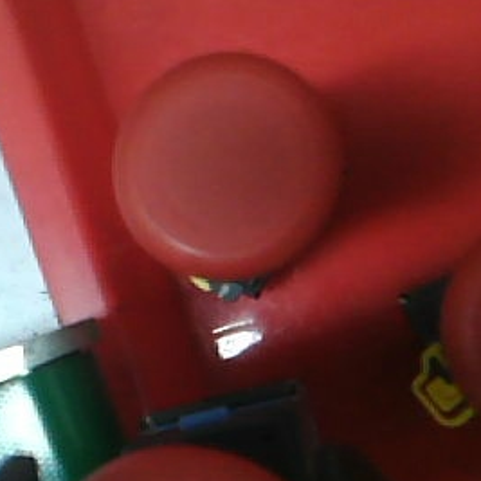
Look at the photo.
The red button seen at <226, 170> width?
37 mm
